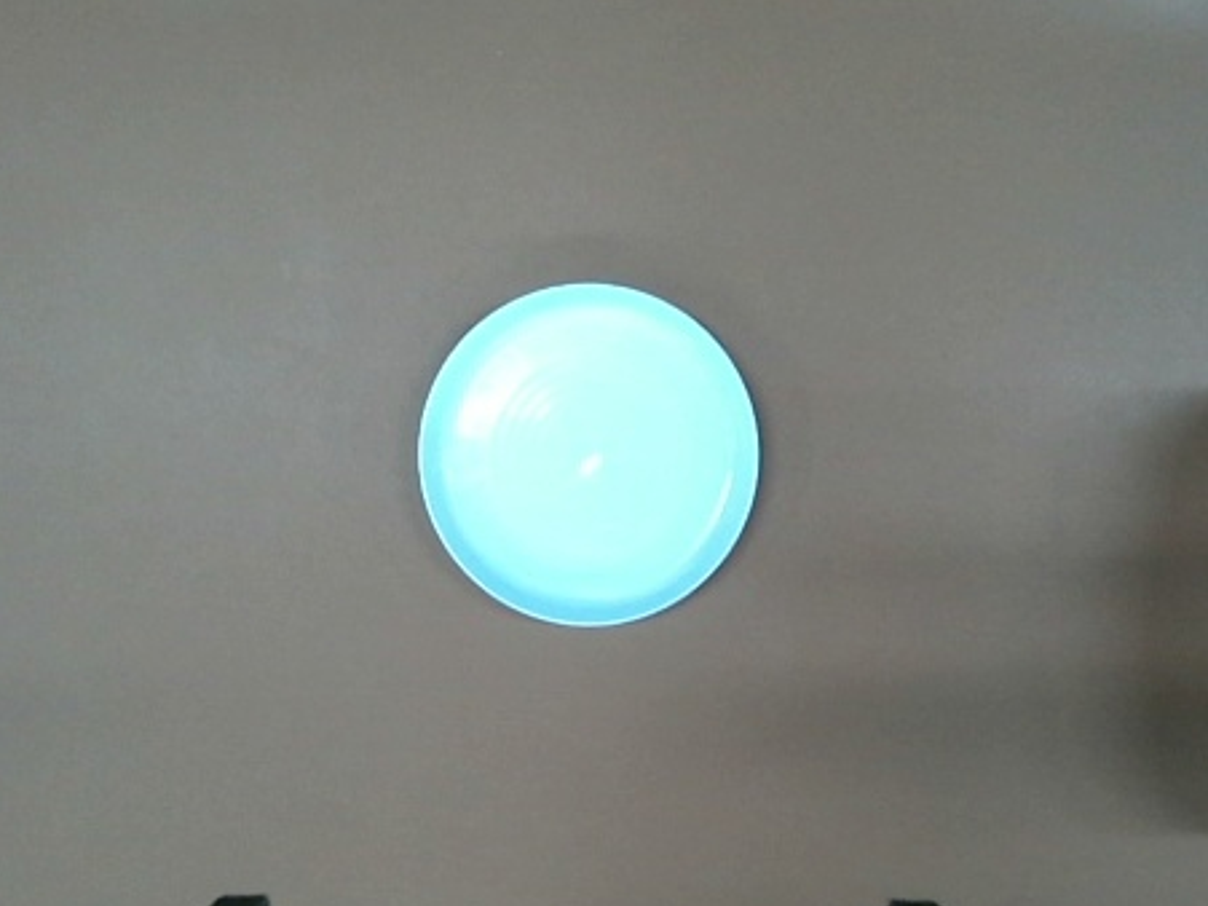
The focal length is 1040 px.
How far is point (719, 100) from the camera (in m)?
0.56
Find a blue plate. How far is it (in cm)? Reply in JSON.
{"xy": [590, 457], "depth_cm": 57.9}
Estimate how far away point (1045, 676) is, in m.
0.59
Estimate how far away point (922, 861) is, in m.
0.61
